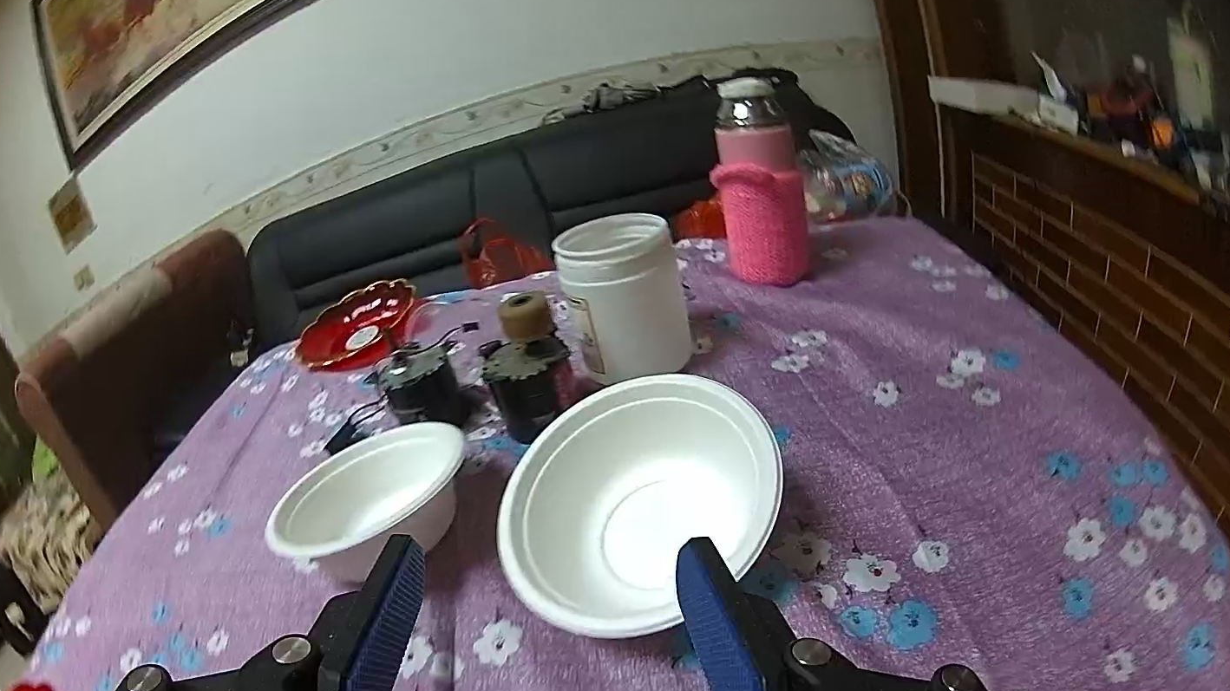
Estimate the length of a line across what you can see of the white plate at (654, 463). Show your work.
Real size: about 13.2 cm
Edge pixels: (517, 594), (760, 414)
Apparent size = sqrt((760 - 517)^2 + (594 - 414)^2) = 302 px
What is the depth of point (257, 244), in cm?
148.2
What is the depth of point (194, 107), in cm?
135.6
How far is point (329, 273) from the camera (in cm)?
144.4
